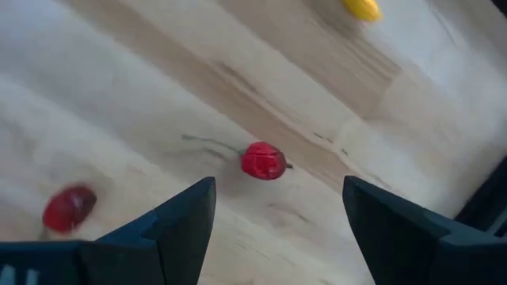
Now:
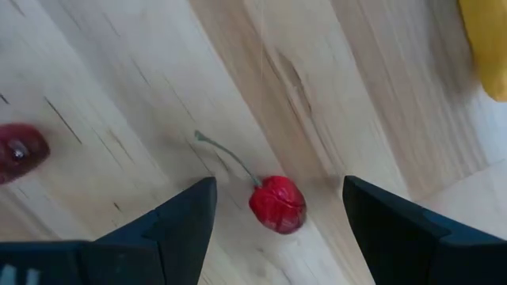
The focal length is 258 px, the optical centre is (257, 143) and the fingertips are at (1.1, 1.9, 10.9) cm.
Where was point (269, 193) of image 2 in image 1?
[250, 154]
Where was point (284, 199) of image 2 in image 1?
[262, 153]
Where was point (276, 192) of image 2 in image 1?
[255, 152]
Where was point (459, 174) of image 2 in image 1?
[383, 83]
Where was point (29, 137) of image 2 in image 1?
[80, 192]
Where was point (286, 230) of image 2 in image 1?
[275, 175]
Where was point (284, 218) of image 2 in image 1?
[269, 166]
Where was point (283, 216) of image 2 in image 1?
[267, 165]
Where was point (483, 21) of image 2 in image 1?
out of view
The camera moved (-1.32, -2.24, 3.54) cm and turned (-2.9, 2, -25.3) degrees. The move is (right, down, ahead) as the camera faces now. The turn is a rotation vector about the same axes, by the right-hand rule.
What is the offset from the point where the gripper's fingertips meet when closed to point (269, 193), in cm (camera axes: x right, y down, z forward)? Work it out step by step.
Same point in image 1: (250, 154)
Lens distortion: small
Corrected for the turn = (250, 154) rotated by (2.9, -2, 25.3) degrees = (240, 135)
Shift in y = 135 - 193 = -58 px
Pixels from centre = 135 - 143 = -8 px
Depth = (focal length * move down - pixels from centre * move ahead) / shift = (258 * (-2.24) - (-8) * 3.54) / (-58) = (-577.92 - (-28.32)) / (-58) = -549.6 / (-58) = 9.5 cm
Right of the camera = (x - centre x) * depth / focal length = (269 - 257) * 9.5 / 258 = 0.4 cm
Down from the camera = (y - centre y) * depth / focal length = (193 - 143) * 9.5 / 258 = 1.8 cm
From the fingertips = (right, down, depth) - fingertips = (0.4, 1.8, 9.5) - (1.1, 1.9, 10.9) = (-0.7, -0.1, -1.4) cm
Between the fingers? yes
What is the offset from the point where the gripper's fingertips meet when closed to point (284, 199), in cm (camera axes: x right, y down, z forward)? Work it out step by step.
Same point in image 1: (262, 153)
Lens distortion: small
Corrected for the turn = (262, 153) rotated by (2.9, -2, 25.3) degrees = (251, 140)
Shift in y = 140 - 199 = -59 px
Pixels from centre = 140 - 143 = -3 px
Depth = (focal length * move down - pixels from centre * move ahead) / shift = (258 * (-2.24) - (-3) * 3.54) / (-59) = (-577.92 - (-10.62)) / (-59) = -567.3 / (-59) = 9.6 cm
Right of the camera = (x - centre x) * depth / focal length = (284 - 257) * 9.6 / 258 = 1.0 cm
Down from the camera = (y - centre y) * depth / focal length = (199 - 143) * 9.6 / 258 = 2.1 cm
From the fingertips = (right, down, depth) - fingertips = (1.0, 2.1, 9.6) - (1.1, 1.9, 10.9) = (-0.1, 0.2, -1.3) cm
Between the fingers? yes
